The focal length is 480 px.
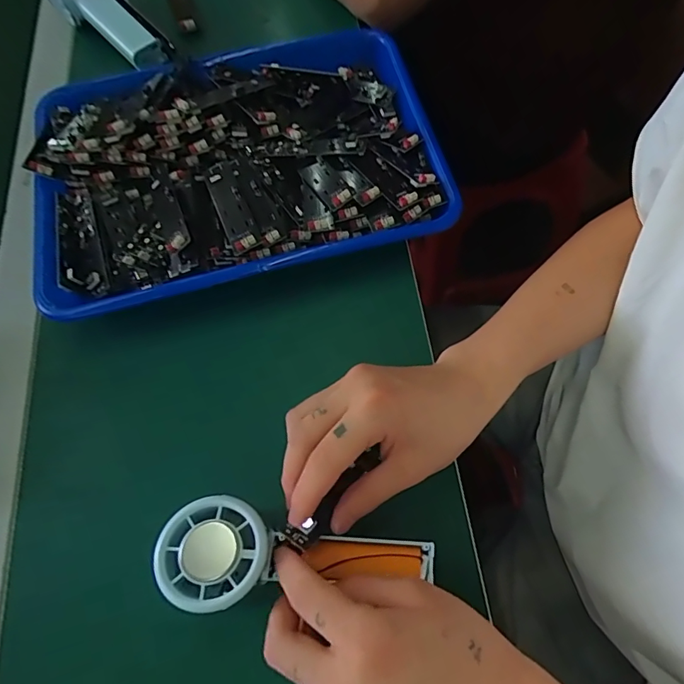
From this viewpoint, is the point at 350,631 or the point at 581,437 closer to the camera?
the point at 350,631

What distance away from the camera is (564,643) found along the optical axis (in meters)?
0.412

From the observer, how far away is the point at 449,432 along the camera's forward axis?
278mm

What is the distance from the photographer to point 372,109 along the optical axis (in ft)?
1.477

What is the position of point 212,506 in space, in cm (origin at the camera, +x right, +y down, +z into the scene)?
(-7.1, 9.3, 28.2)

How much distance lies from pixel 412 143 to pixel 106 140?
0.252 metres

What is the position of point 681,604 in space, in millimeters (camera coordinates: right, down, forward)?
(196, 152, 251)

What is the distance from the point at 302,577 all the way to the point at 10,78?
53.03 inches

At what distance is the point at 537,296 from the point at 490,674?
24.7cm

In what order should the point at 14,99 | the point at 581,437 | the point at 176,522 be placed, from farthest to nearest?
the point at 14,99, the point at 581,437, the point at 176,522

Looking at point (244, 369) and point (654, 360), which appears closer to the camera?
point (654, 360)

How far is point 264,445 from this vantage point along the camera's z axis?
0.448m

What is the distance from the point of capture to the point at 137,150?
436 millimetres

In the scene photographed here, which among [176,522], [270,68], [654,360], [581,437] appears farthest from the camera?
[270,68]

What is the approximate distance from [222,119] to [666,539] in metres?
0.457

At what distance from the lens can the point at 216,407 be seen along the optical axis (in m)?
0.433

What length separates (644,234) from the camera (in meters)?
0.302

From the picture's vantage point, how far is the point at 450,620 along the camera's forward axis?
0.234 meters

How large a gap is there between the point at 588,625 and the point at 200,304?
439 millimetres

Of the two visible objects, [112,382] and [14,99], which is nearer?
[112,382]

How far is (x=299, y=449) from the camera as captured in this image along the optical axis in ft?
0.908

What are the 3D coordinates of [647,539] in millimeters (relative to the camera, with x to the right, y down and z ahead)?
(200, 130, 289)

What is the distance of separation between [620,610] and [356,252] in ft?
1.070
